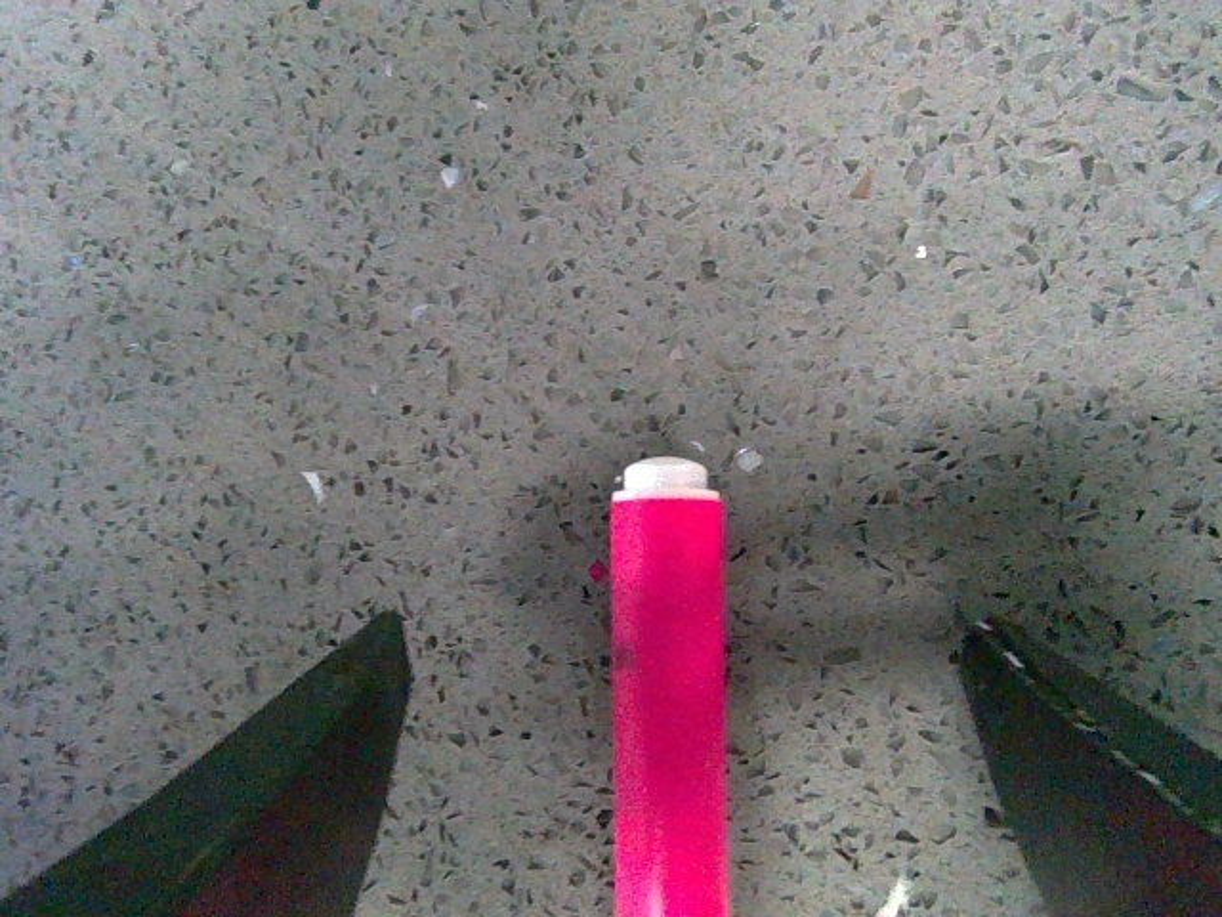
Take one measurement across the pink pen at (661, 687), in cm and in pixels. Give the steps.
Actual size ≈ 1.5 cm
Opposite edges: (613, 688), (724, 687)
Size in pixels = √((724 - 613)² + (688 - 687)²) = 111 px
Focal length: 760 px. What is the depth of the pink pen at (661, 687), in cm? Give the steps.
Depth = focal length · actual size / size in pixels = 760 · 1.5 / 111 = 10.3 cm
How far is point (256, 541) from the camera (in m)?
0.124
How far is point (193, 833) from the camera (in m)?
0.061
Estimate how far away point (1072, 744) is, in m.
0.079
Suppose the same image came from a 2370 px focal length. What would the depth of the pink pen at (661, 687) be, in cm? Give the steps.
Depth = focal length · actual size / size in pixels = 2370 · 1.5 / 111 = 32.0 cm
